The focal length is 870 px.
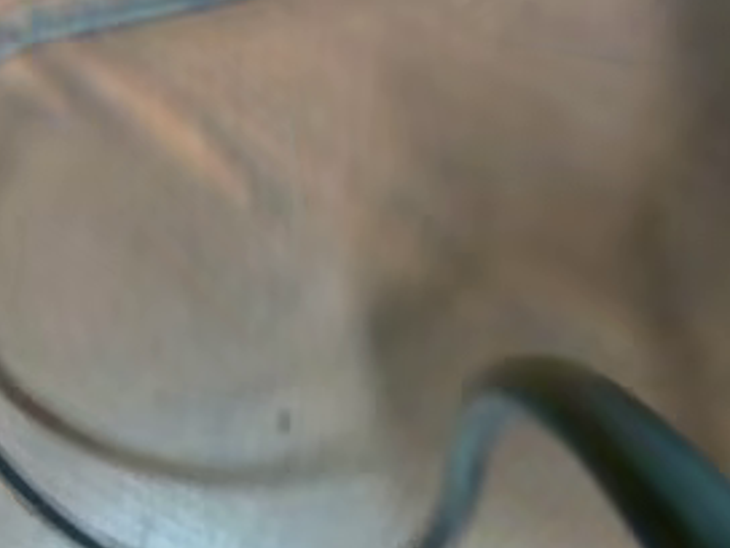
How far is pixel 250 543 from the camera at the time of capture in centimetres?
22.0

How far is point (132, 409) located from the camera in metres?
0.228

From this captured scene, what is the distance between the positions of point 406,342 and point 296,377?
30 millimetres

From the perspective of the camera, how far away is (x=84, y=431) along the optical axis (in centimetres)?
22.8

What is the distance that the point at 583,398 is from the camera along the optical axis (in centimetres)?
22.2

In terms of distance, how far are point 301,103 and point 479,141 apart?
4.9 cm

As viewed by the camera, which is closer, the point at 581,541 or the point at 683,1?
the point at 581,541

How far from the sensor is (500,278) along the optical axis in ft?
0.754

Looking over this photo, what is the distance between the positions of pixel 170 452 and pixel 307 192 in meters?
0.079

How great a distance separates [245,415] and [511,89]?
0.363 feet

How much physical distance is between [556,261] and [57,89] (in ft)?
0.478

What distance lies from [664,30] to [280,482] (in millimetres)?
154

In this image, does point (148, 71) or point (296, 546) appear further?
point (148, 71)

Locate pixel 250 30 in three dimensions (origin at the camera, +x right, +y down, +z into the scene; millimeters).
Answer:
(-32, -67, 246)

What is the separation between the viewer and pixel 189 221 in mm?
237

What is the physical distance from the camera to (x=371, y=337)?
0.751 feet

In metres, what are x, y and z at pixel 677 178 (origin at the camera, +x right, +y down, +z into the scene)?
(0.079, -0.024, 0.232)

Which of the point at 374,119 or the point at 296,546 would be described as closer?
the point at 296,546

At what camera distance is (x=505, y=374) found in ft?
0.738

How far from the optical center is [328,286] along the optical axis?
232 millimetres

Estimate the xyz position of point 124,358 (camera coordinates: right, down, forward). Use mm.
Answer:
(-65, 23, 231)
